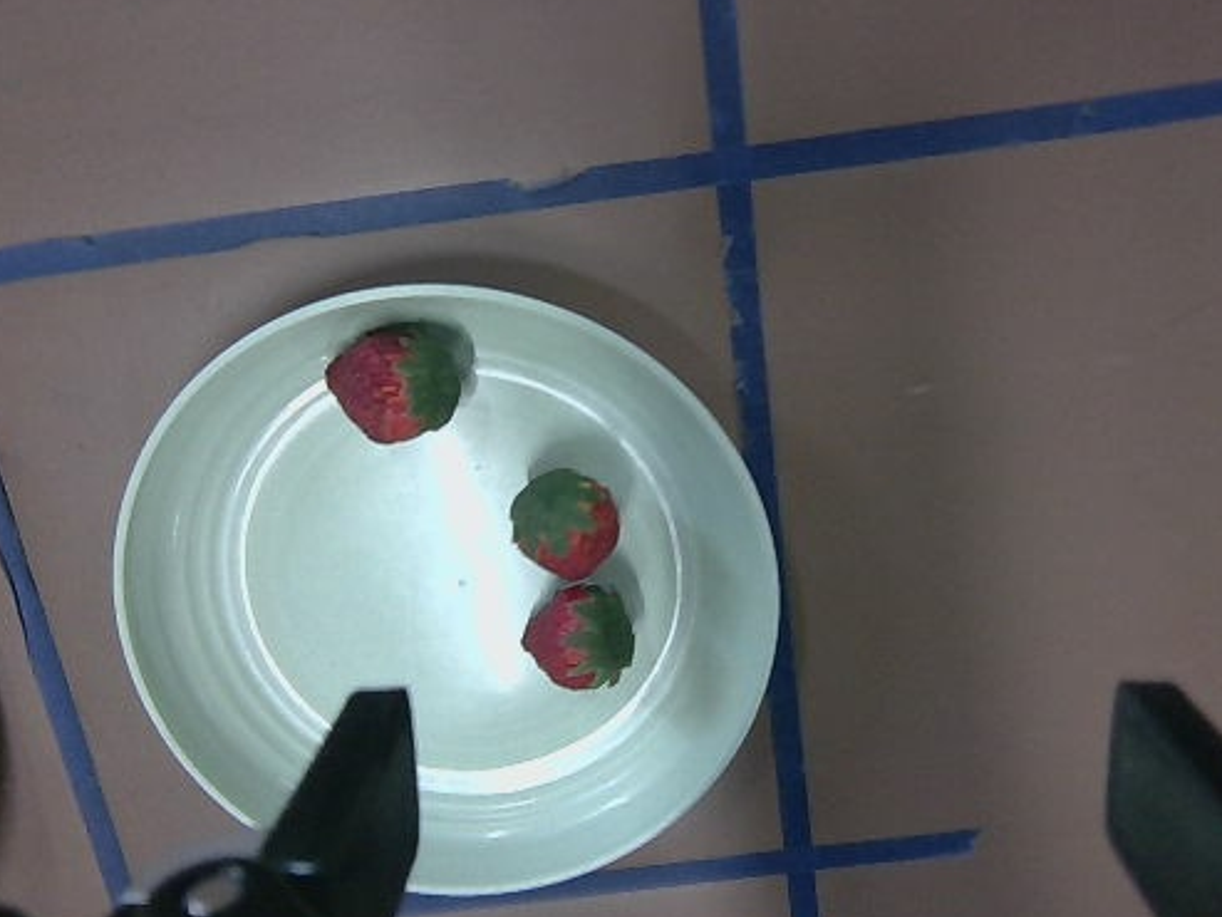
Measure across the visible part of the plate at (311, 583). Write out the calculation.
Real size ≈ 19.7 cm
Opposite edges: (138, 463), (759, 705)
Apparent size = √((759 − 138)² + (705 − 463)²) = 666 px
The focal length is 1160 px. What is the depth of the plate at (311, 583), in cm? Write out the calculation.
Distance = focal length × real size / apparent size = 1160 × 19.7 / 666 = 34.3 cm
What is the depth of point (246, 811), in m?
0.367
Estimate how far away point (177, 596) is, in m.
0.355
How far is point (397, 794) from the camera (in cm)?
13.6
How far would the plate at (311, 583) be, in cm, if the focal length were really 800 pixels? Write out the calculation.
Distance = focal length × real size / apparent size = 800 × 19.7 / 666 = 23.7 cm
